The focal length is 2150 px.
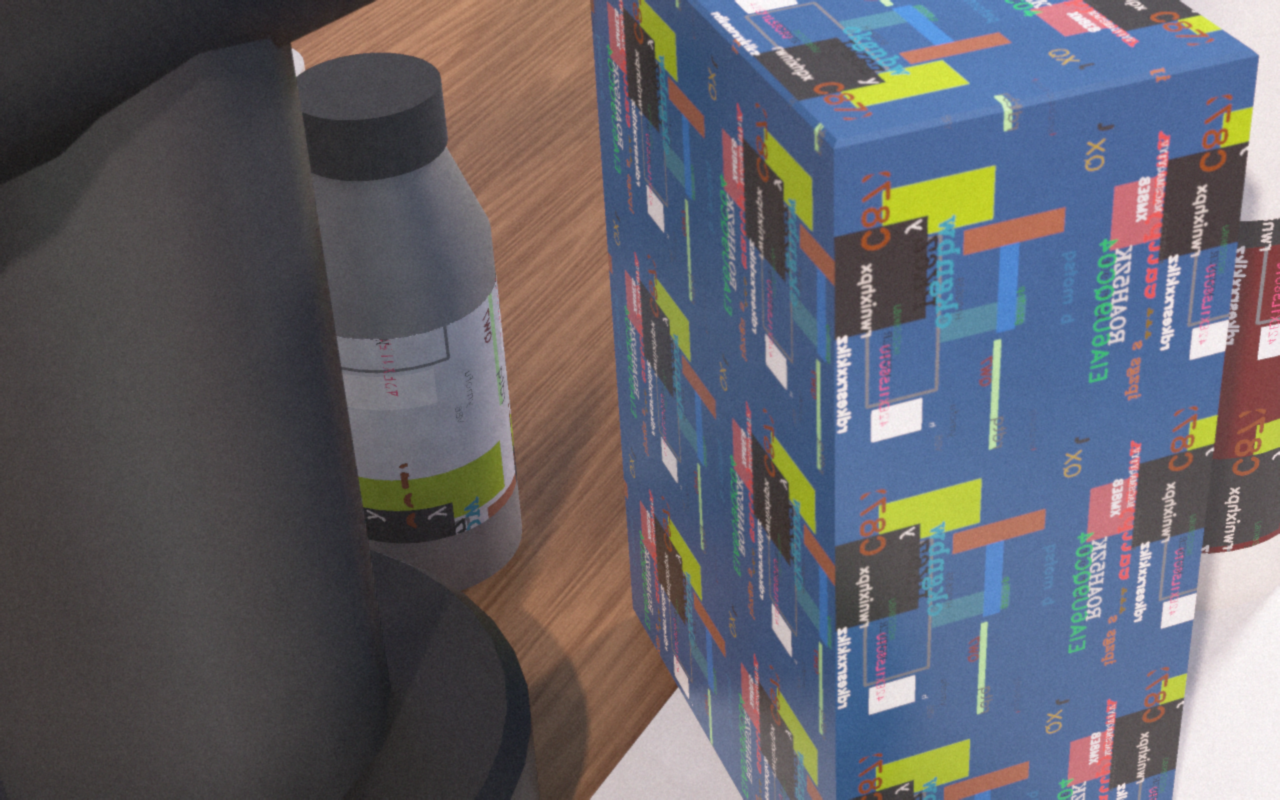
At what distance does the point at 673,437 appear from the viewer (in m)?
0.391

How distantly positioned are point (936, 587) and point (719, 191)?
0.070 meters

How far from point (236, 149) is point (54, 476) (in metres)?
0.054

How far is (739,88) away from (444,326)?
0.130 meters

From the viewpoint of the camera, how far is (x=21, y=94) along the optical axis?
0.256 m

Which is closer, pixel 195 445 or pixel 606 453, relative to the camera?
pixel 195 445

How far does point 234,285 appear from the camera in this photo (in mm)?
303

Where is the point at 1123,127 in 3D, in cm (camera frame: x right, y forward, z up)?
(6.7, 29.9, 3.8)

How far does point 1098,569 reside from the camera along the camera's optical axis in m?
0.343

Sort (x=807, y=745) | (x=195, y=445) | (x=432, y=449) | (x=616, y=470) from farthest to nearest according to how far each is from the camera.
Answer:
(x=616, y=470), (x=432, y=449), (x=807, y=745), (x=195, y=445)

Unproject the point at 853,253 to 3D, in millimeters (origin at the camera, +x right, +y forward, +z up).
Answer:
(29, 294, 20)

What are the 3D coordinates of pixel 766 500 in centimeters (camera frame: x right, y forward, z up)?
(2.0, 34.7, -1.6)

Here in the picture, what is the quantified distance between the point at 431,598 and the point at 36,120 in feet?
0.530

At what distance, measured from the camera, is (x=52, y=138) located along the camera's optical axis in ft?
0.896

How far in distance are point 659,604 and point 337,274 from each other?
91 millimetres

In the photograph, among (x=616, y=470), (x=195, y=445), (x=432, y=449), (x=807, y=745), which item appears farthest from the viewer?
(x=616, y=470)

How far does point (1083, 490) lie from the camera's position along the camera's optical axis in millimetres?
333

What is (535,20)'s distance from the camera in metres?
0.710

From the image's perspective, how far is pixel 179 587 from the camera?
1.053 feet

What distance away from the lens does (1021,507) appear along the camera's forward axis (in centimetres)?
33.0

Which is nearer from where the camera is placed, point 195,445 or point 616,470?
point 195,445

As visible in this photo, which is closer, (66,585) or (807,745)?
(66,585)

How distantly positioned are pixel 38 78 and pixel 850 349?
0.115 meters
